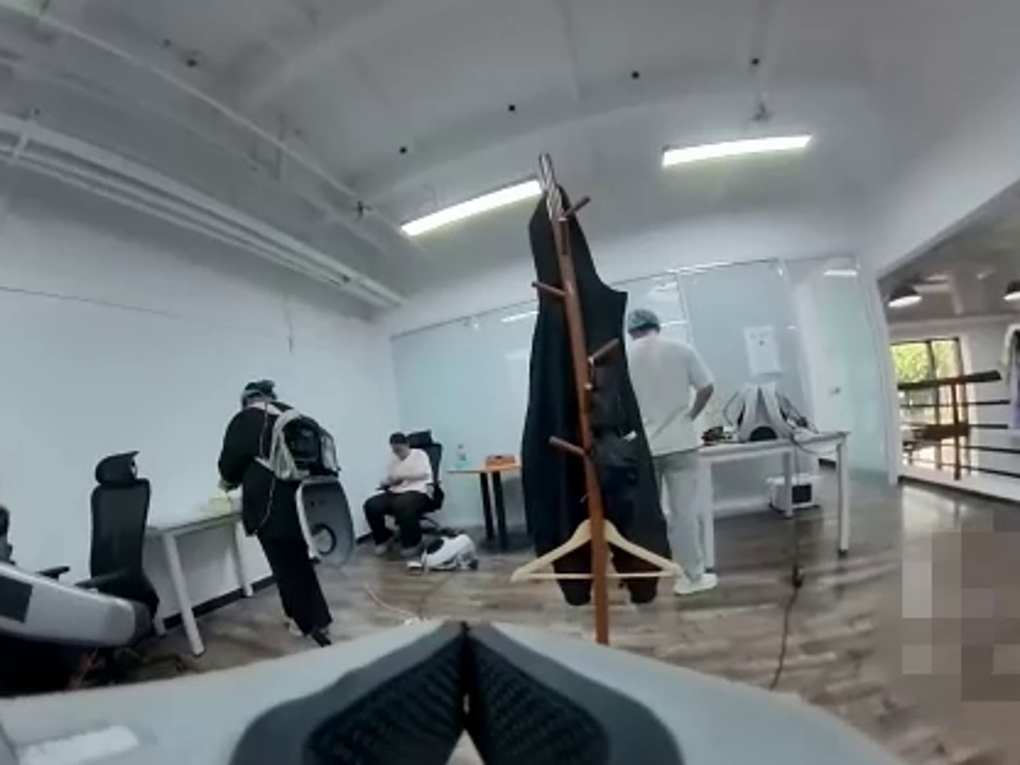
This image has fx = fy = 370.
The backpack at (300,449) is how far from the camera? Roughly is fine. Around 185 centimetres
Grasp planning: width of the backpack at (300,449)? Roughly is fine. Around 41 centimetres
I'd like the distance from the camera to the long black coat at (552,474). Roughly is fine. Around 96 centimetres
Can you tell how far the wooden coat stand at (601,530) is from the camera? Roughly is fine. Around 86 centimetres
